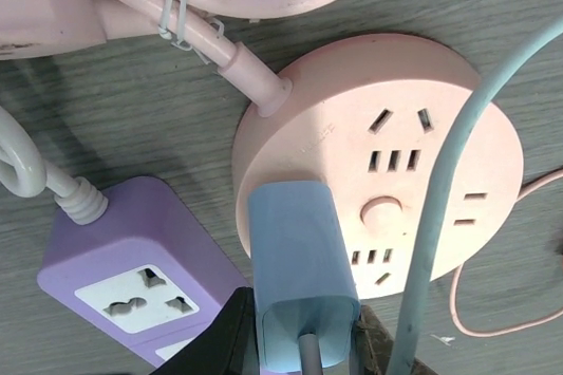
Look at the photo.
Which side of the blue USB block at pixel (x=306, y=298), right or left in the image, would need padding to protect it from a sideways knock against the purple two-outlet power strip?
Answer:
left
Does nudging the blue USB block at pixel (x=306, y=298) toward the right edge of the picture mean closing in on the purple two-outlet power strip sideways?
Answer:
no
